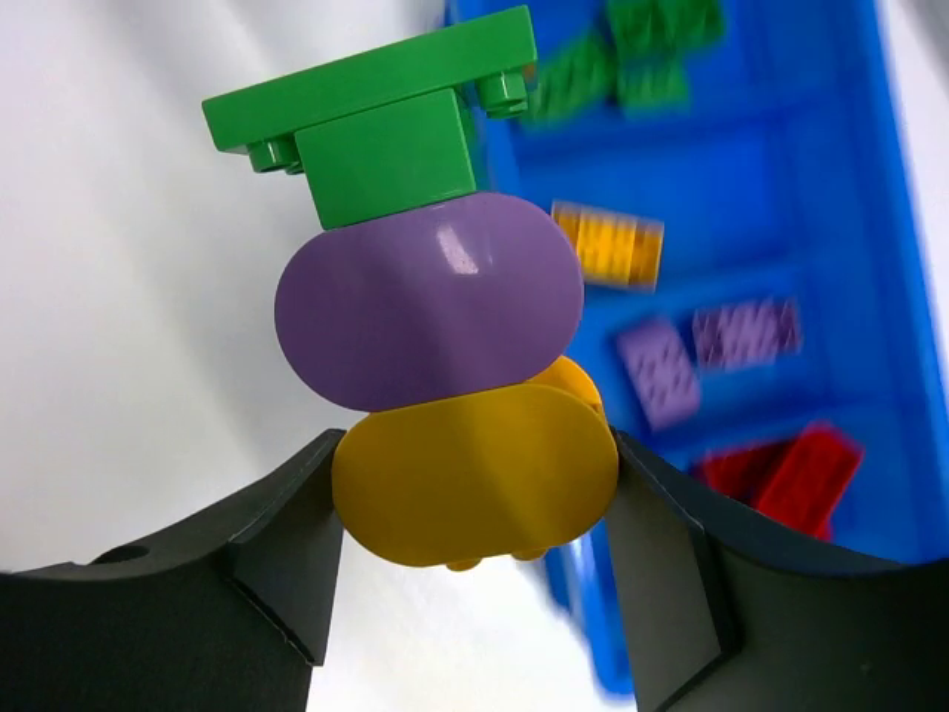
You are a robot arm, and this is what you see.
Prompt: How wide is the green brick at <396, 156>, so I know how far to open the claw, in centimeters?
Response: 1.8 cm.

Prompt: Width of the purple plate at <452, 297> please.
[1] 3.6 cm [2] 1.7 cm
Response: 1

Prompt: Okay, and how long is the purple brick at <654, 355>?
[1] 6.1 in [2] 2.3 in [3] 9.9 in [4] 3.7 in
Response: 2

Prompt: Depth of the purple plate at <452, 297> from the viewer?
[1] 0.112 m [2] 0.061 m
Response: 1

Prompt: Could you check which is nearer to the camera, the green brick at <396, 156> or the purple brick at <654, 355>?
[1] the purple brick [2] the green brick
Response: 2

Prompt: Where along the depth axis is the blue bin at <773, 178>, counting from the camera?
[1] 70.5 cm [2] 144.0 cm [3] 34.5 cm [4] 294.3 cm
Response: 3

